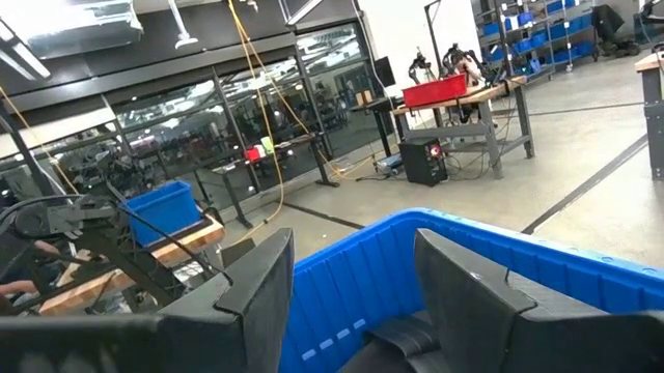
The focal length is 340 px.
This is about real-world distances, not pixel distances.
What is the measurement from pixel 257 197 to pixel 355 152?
5.888 ft

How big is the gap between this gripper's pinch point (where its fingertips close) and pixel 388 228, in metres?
0.48

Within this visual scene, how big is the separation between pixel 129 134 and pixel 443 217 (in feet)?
16.72

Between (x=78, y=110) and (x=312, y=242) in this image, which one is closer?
(x=312, y=242)

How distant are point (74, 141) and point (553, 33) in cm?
754.8

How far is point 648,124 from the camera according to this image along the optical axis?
2.42 m

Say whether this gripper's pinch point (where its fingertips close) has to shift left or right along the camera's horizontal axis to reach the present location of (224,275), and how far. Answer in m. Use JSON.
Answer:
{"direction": "left", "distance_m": 0.034}

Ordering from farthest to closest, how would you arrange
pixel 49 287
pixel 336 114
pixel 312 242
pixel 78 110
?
pixel 336 114 → pixel 78 110 → pixel 312 242 → pixel 49 287

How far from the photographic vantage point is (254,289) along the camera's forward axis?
0.220ft

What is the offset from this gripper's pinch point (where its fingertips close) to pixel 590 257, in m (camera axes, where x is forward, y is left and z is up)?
(0.221, -0.245, -0.053)

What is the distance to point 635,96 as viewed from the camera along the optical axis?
415.4 centimetres

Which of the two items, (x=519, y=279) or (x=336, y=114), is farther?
(x=336, y=114)

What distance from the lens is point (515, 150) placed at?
3951 mm

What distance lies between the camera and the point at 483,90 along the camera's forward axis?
3284mm

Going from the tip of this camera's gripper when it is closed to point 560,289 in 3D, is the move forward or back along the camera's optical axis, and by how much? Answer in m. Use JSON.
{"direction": "forward", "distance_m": 0.257}

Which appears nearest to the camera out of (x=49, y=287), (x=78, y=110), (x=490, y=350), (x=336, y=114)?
(x=490, y=350)

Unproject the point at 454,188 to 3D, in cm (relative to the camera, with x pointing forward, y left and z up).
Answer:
(350.2, -128.7, -3.7)

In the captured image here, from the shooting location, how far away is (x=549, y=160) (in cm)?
338.6

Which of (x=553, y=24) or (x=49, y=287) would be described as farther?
(x=553, y=24)

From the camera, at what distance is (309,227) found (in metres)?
3.71

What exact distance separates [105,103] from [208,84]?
134.3 centimetres

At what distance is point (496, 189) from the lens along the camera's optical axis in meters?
3.16

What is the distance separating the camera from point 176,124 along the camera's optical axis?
4809 mm

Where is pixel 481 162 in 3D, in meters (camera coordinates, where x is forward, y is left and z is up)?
(3.925, -1.757, 0.260)

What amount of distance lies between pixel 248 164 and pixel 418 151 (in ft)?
7.31

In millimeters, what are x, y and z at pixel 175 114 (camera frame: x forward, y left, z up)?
(4800, 2195, 995)

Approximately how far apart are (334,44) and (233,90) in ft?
6.03
